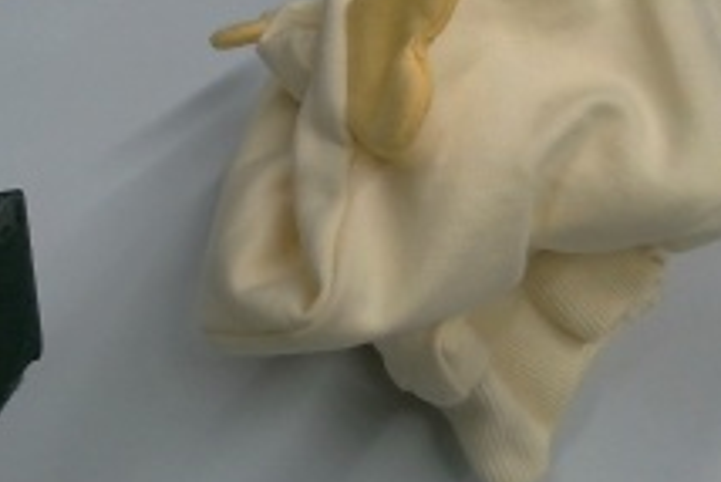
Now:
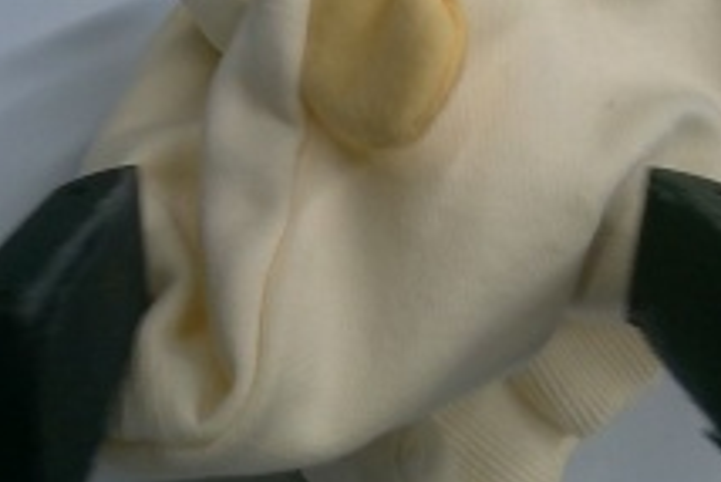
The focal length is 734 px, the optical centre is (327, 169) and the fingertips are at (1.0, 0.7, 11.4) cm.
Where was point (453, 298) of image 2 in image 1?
[445, 235]
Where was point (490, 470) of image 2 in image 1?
[524, 367]
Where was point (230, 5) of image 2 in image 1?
[302, 73]
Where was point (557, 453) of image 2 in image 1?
[579, 356]
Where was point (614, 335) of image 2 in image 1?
[611, 266]
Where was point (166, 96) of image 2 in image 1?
[271, 136]
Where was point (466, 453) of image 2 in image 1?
[503, 355]
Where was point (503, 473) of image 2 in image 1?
[535, 369]
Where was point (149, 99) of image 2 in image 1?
[260, 140]
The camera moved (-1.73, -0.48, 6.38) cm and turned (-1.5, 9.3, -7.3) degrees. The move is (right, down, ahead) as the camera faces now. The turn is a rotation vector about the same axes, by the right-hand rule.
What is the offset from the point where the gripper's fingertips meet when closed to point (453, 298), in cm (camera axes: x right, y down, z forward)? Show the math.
Match in image 1: (445, 235)
Lens distortion: small
Corrected for the turn = (445, 235) rotated by (1.5, -9.3, 7.3) degrees = (317, 222)
Parallax in x = 317 - 453 = -136 px
Pixels from centre = 317 - 327 = -10 px
Depth = (focal length × move right - pixels from centre × move ahead) / parallax = (734 × (-1.73) - (-10) × 6.38) / (-136) = (-1269.82 - (-63.8)) / (-136) = -1206.02 / (-136) = 8.9 cm
Right of the camera = (x - centre x) × depth / focal length = (453 - 327) × 8.9 / 734 = 1.5 cm
Down from the camera = (y - centre y) × depth / focal length = (298 - 169) × 8.9 / 734 = 1.6 cm
Offset = (right, down, depth) - fingertips = (1.5, 1.6, 8.9) - (1.0, 0.7, 11.4) = (0.5, 0.9, -2.5) cm
Between the fingers? maybe
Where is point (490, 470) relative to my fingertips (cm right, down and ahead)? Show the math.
Match in image 1: (524, 367)
Lens distortion: small
Corrected for the turn = (524, 367) rotated by (1.5, -9.3, 7.3) degrees = (376, 357)
Parallax in x = 376 - 490 = -114 px
Pixels from centre = 376 - 327 = 49 px
Depth = (focal length × move right - pixels from centre × move ahead) / parallax = (734 × (-1.73) - 49 × 6.38) / (-114) = (-1269.82 - 312.62) / (-114) = -1582.44 / (-114) = 13.9 cm
Right of the camera = (x - centre x) × depth / focal length = (490 - 327) × 13.9 / 734 = 3.1 cm
Down from the camera = (y - centre y) × depth / focal length = (470 - 169) × 13.9 / 734 = 5.7 cm
Offset = (right, down, depth) - fingertips = (3.1, 5.7, 13.9) - (1.0, 0.7, 11.4) = (2.1, 5.0, 2.5) cm
Between the fingers? no
